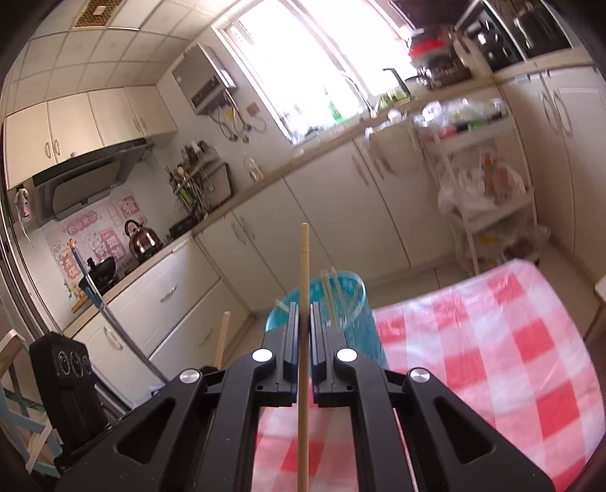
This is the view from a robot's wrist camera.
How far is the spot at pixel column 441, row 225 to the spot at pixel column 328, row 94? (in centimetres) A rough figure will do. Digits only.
108
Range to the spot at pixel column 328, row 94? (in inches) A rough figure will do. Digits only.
50
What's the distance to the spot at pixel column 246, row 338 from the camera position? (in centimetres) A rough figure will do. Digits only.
144
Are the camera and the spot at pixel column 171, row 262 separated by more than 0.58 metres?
Yes.
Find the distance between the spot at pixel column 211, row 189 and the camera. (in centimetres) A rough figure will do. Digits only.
163
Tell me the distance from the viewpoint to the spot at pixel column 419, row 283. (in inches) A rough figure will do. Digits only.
41
